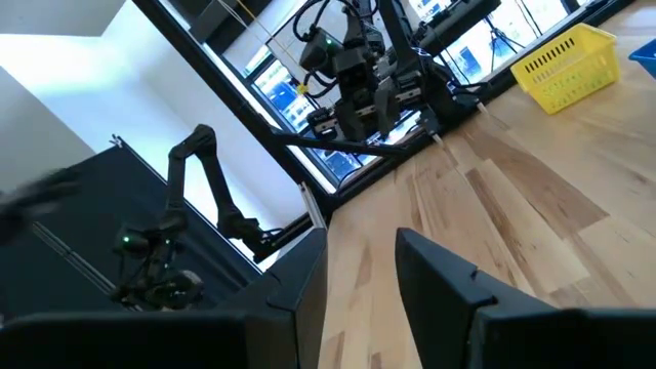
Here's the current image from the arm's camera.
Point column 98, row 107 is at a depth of 215 centimeters.
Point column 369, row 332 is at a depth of 39 centimeters.
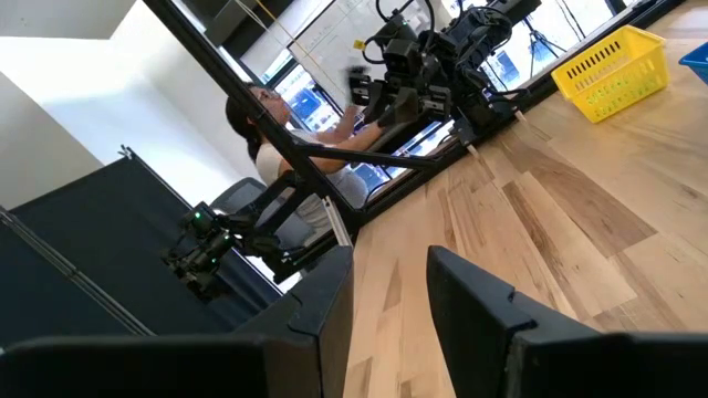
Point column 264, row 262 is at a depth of 89 centimeters.
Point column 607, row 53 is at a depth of 55 centimeters.
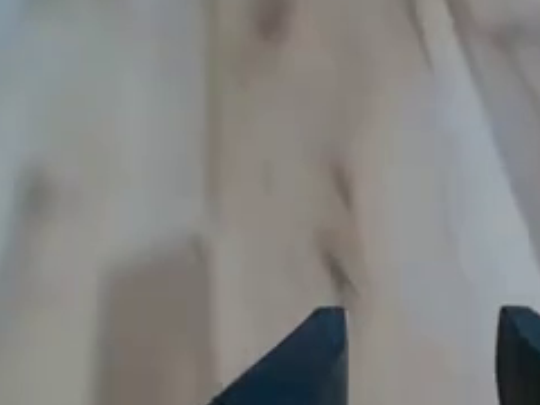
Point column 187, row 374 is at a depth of 21 centimeters.
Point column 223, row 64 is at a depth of 29 centimeters.
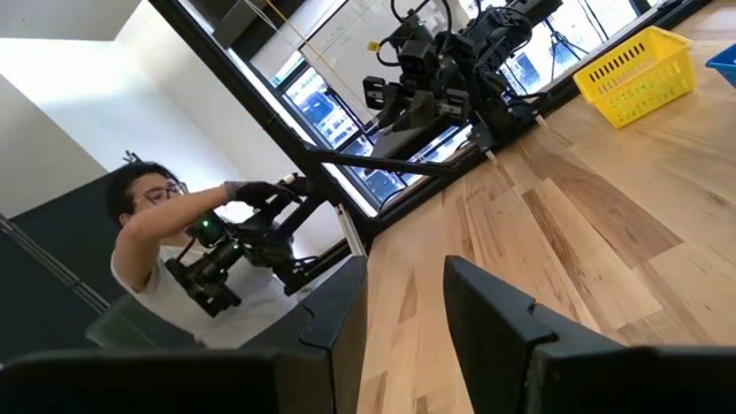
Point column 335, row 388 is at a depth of 6 centimeters.
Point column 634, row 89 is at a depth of 45 centimeters.
